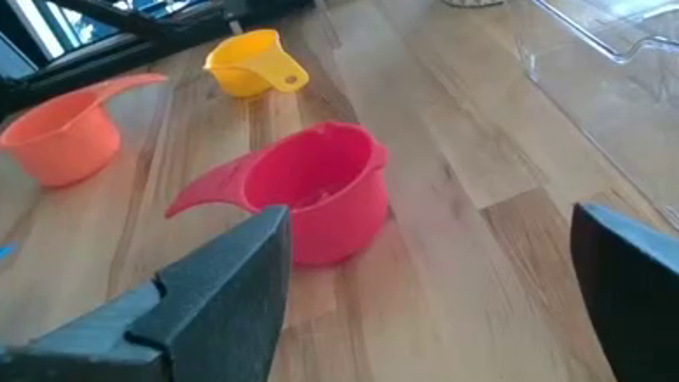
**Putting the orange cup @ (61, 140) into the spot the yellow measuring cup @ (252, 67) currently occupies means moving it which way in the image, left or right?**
Right

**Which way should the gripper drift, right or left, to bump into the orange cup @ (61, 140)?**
Left

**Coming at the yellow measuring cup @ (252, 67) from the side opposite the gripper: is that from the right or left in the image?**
Left

